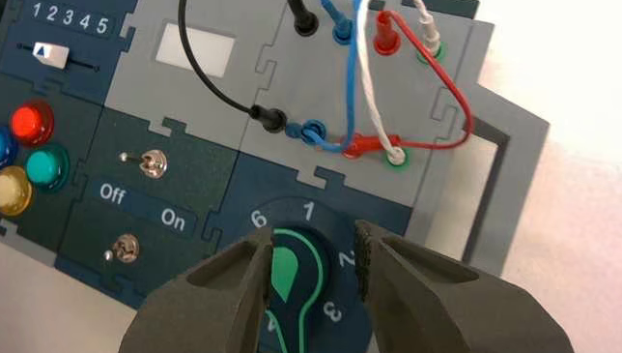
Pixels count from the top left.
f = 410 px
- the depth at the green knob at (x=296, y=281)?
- The photo places the green knob at (x=296, y=281) at a depth of 19.7 centimeters.
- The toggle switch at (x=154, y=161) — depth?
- The toggle switch at (x=154, y=161) appears at a camera distance of 23.7 centimeters.
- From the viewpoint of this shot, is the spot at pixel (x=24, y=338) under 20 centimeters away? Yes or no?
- no
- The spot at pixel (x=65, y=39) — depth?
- The camera sees the spot at pixel (x=65, y=39) at a depth of 26.3 centimeters.
